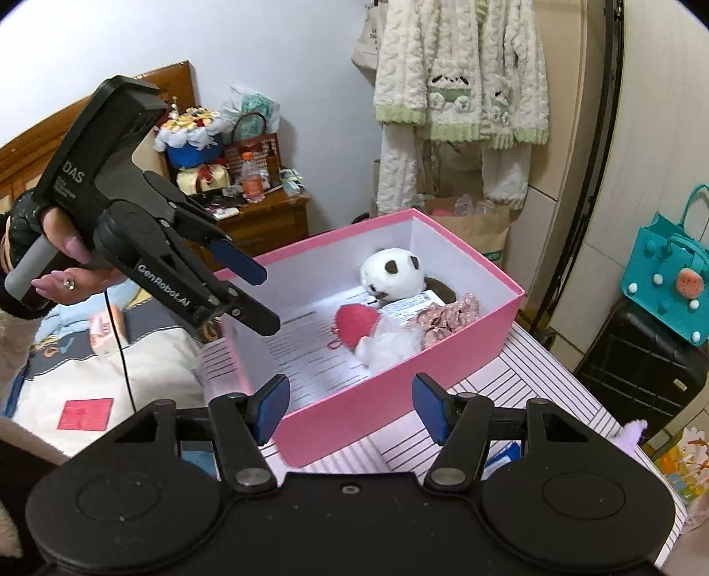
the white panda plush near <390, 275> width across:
3.2 inches.
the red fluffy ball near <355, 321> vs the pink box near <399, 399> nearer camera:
The pink box.
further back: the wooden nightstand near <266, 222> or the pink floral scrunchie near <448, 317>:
The wooden nightstand.
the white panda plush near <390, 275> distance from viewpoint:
15.5 inches.
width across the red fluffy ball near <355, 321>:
2.1 inches.
